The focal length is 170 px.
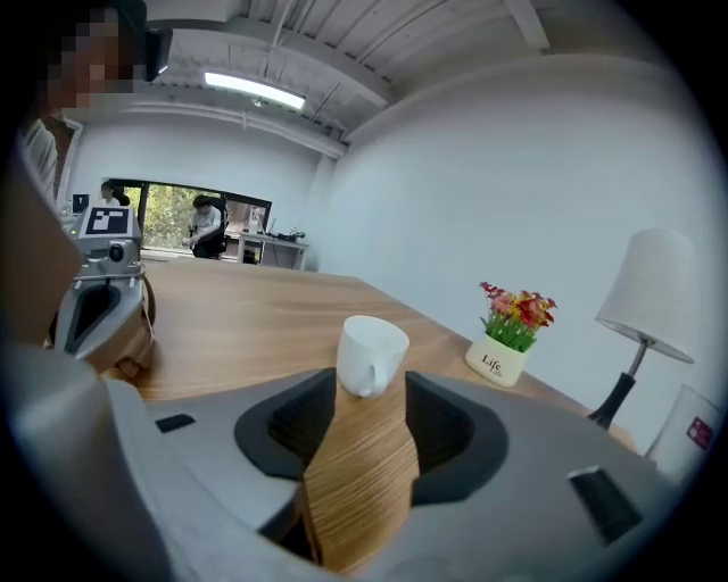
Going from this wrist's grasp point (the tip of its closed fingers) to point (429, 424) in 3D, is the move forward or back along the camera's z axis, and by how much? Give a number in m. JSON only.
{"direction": "back", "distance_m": 0.032}

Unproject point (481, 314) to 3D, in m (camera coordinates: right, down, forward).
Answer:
(0.662, 0.150, 0.860)

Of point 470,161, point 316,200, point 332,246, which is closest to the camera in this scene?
point 470,161

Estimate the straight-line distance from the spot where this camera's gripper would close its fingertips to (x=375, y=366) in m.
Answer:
0.064

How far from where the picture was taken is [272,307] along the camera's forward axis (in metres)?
0.347

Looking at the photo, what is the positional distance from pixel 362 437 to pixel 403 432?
4.8 centimetres

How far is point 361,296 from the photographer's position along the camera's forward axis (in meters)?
0.629

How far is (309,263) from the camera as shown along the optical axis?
281.1 cm

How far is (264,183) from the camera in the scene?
8.031 feet

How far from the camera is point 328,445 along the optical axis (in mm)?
123

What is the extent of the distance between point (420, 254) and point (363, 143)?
6.449 ft

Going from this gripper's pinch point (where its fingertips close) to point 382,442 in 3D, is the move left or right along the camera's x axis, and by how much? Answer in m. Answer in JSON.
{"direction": "right", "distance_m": 0.025}

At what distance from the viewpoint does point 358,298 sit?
0.594 metres

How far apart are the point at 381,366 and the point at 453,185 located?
4.291 feet

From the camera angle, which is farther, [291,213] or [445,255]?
[291,213]

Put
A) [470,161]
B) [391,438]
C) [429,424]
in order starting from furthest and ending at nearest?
[470,161] > [391,438] > [429,424]

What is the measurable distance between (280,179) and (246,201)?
709 millimetres

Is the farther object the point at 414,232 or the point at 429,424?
the point at 414,232

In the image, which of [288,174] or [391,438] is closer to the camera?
[391,438]

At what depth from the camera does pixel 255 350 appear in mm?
212

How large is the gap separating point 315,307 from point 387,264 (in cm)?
115.0

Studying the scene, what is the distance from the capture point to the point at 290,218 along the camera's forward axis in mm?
2876

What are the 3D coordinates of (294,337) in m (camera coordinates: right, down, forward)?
(-0.120, 0.084, 0.275)

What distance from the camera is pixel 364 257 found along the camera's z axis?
1.756m

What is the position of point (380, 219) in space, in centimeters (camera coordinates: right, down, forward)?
(15.3, -66.0, 160.2)

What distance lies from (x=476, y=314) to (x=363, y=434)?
3.227 feet

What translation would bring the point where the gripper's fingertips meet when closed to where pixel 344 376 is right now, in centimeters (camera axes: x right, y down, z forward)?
(-1.7, 5.1, 8.1)
